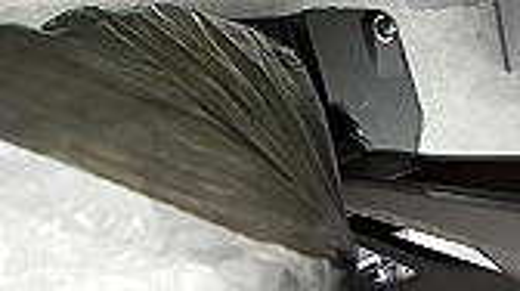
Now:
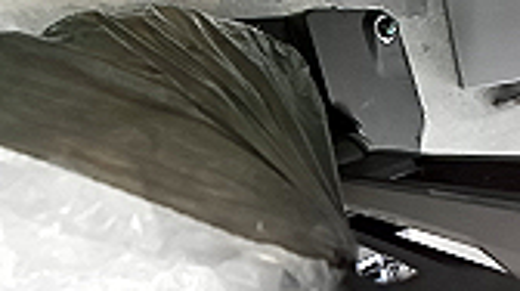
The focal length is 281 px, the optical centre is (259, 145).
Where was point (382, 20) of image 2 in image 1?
[380, 20]
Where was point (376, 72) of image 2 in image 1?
[375, 73]
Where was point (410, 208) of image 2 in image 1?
[409, 210]
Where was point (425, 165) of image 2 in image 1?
[422, 165]
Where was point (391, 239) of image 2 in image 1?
[387, 240]
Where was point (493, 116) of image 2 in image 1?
[490, 116]
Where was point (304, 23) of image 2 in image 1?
[303, 23]
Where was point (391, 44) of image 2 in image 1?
[390, 45]
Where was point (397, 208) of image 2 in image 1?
[394, 208]
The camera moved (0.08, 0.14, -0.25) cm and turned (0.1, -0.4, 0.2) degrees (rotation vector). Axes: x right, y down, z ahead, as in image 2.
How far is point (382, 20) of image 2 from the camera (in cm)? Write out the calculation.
Same point in image 1: (380, 20)
Lens distortion: small
Corrected for the turn = (380, 20) rotated by (-0.1, 0.4, -0.2) degrees = (382, 20)
Shift in x = 382 − 382 = 0 px, too small to triangulate
Depth by eye ≈ 55.3 cm
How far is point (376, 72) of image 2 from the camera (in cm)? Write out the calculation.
Same point in image 1: (375, 73)
Lens distortion: small
Corrected for the turn = (375, 73) rotated by (-0.1, 0.4, -0.2) degrees = (377, 73)
Shift in x = 377 − 376 = 1 px, too small to triangulate
Depth by eye ≈ 54.9 cm
